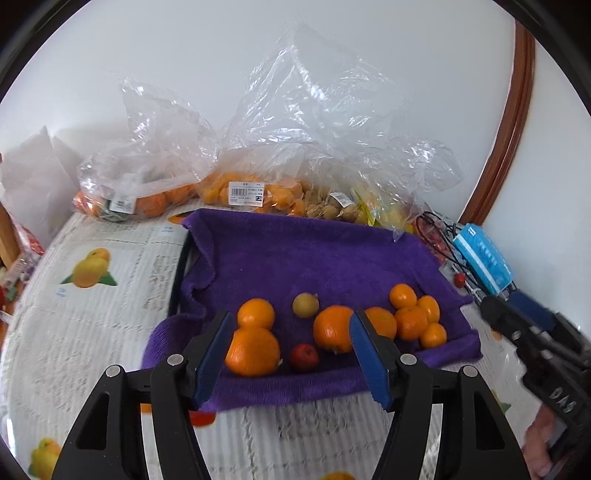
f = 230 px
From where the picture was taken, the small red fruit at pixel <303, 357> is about 17 cm away.
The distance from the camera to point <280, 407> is 15 cm.
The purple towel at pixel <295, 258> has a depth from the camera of 28 cm.
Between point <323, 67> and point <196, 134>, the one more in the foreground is point <196, 134>.
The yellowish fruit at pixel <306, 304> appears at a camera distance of 21 cm.
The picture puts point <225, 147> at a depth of 21 cm.
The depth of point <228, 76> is 29 cm.
